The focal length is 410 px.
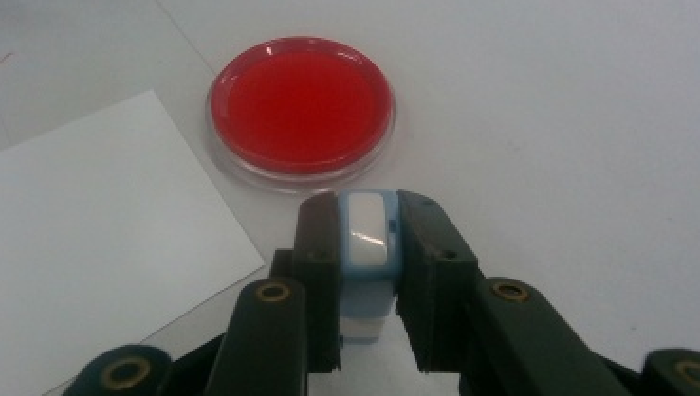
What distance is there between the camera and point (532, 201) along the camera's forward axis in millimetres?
171

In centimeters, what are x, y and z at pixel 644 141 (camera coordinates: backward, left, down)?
(-19.3, -13.3, -2.6)

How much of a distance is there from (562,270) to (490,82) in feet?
0.322

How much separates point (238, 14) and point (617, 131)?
198 millimetres

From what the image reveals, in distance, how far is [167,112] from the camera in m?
0.183

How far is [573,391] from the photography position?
0.166 ft

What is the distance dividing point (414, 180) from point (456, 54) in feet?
0.279

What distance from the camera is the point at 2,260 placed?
0.141m

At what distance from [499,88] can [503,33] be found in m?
0.044

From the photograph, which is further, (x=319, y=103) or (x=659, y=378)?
(x=319, y=103)

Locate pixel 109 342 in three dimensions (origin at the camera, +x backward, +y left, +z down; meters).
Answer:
(-0.130, 0.079, 0.047)

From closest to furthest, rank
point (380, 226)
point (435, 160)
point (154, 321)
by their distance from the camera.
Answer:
point (380, 226)
point (154, 321)
point (435, 160)

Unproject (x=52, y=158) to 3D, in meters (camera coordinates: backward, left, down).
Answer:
(-0.166, 0.125, -0.017)

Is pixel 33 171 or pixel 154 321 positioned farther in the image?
pixel 33 171

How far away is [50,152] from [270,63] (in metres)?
0.101

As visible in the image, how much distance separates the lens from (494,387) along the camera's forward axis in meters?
0.065

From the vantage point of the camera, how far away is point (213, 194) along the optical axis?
0.162 m

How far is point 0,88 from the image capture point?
0.184 m

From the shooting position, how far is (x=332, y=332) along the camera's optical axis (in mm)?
77

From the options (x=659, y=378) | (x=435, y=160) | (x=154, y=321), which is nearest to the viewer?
(x=659, y=378)

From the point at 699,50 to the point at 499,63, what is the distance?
0.112 m

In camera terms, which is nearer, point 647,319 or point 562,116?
point 647,319

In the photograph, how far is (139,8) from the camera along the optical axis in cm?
22.0
